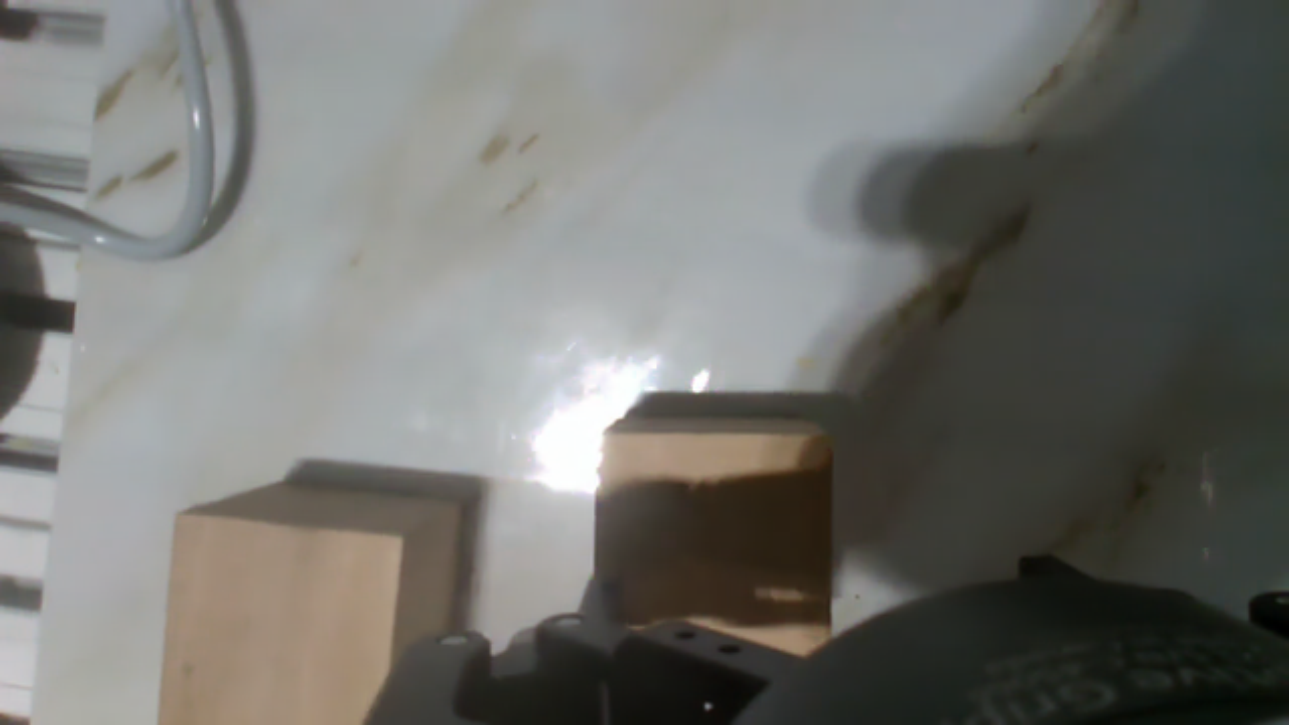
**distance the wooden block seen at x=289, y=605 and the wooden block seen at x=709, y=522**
The real-world distance between the wooden block seen at x=289, y=605 and the wooden block seen at x=709, y=522 is approximately 10.7 cm.

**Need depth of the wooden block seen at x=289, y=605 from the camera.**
The camera is separated from the wooden block seen at x=289, y=605 by 22.8 cm.

